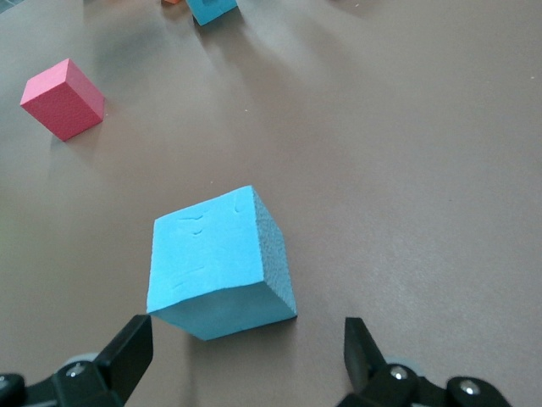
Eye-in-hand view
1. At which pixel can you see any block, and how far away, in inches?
(220, 264), 6.5 inches
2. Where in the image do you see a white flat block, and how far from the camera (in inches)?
I can't answer that: there isn't a white flat block in the photo.
